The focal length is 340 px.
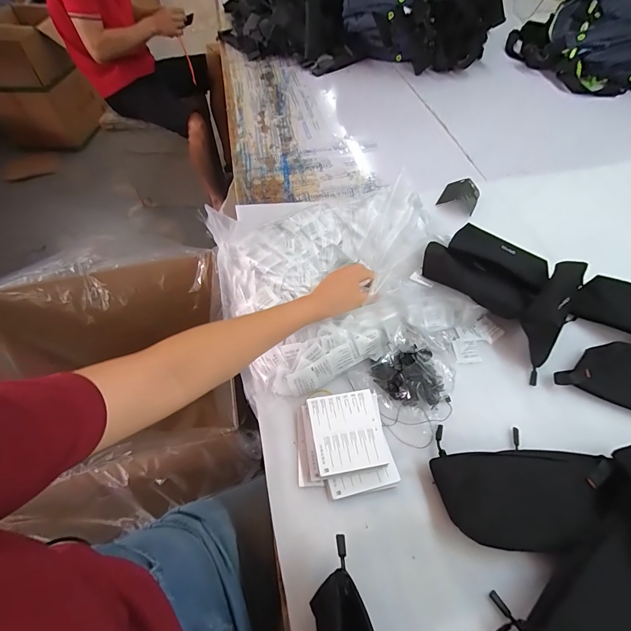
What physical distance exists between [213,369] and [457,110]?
1302mm

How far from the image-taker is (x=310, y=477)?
437 mm

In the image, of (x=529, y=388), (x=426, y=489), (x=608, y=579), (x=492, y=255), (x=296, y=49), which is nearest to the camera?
(x=608, y=579)

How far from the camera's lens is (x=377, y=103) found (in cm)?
120.5

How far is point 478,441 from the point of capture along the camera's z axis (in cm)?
46.4

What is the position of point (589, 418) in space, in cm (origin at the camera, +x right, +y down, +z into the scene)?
(38.5, 14.5, 47.5)

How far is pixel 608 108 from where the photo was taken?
112.2cm

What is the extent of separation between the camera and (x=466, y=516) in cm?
39.8

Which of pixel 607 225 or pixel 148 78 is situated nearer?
pixel 607 225

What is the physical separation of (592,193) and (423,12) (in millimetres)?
815

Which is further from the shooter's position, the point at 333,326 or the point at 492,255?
the point at 492,255

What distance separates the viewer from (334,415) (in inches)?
18.17

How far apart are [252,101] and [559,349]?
1.088 meters

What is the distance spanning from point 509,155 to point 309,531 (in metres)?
1.340

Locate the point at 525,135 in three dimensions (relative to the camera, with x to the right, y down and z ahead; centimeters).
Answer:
(73.5, -63.0, 118.1)

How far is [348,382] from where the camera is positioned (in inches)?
20.08

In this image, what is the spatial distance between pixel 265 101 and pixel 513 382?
1.056 meters

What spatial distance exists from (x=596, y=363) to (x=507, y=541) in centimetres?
29.9

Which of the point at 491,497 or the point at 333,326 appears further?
the point at 333,326

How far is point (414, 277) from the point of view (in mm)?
576

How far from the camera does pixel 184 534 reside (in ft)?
1.459

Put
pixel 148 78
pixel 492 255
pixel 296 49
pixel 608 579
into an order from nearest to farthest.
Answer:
pixel 608 579 < pixel 492 255 < pixel 296 49 < pixel 148 78

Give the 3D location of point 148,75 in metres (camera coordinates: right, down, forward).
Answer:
(-0.757, -1.089, 1.532)
